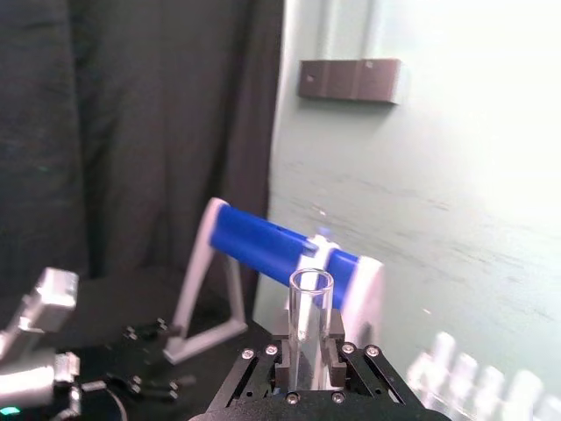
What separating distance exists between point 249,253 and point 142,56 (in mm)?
520

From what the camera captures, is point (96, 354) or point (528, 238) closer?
point (96, 354)

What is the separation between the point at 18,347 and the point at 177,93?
635mm

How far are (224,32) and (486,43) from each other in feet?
1.844

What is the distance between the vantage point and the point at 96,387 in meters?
0.392

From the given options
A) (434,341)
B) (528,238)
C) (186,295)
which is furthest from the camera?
(434,341)

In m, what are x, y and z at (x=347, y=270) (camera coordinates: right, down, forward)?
(0.080, 0.070, 0.410)

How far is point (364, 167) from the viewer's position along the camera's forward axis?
2.763ft

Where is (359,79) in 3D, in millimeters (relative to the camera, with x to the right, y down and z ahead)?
(181, -299, 781)

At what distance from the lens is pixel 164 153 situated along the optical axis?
0.840 metres

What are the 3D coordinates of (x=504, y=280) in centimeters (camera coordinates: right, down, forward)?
(43.5, 13.4, 66.3)

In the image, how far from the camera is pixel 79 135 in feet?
2.334

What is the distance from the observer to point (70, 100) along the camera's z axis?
667mm

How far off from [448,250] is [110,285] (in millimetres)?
764

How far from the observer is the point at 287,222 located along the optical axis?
104.8 cm

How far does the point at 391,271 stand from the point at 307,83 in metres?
0.512

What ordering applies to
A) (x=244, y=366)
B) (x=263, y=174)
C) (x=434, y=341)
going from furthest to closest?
(x=263, y=174), (x=434, y=341), (x=244, y=366)

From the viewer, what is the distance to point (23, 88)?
2.007 ft

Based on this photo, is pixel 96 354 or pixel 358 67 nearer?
pixel 96 354

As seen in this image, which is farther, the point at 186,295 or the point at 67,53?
the point at 67,53

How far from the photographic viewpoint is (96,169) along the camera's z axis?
2.486 feet

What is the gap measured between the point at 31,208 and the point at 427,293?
2.813 feet

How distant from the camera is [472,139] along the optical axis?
0.670 meters
